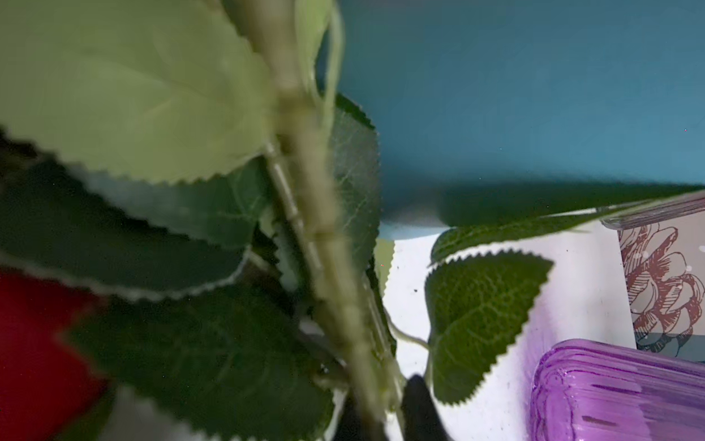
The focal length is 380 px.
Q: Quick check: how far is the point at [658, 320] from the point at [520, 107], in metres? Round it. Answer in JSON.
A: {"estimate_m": 0.77}
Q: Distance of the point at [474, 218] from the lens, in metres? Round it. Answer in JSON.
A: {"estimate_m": 0.11}
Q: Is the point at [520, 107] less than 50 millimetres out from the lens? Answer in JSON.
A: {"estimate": false}
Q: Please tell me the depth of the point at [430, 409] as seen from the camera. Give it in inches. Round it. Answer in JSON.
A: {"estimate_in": 3}
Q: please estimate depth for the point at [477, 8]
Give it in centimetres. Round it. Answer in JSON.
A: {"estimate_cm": 8}
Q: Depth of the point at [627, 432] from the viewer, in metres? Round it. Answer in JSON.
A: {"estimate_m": 0.23}
